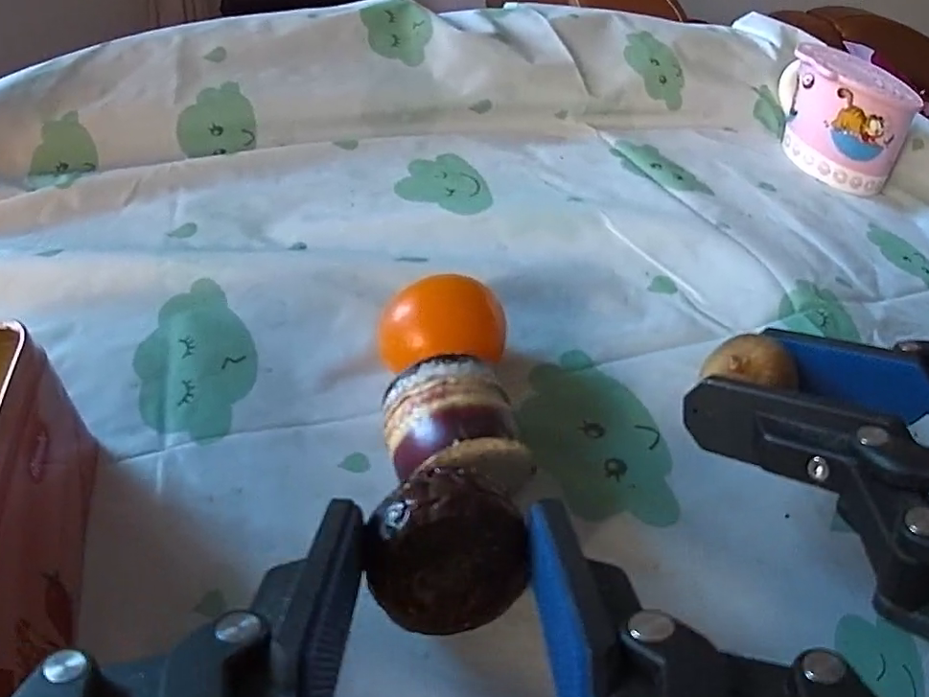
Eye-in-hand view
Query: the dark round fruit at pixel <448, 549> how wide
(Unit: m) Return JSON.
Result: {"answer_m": 0.034}
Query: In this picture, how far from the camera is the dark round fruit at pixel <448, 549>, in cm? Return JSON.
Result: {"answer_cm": 11.2}
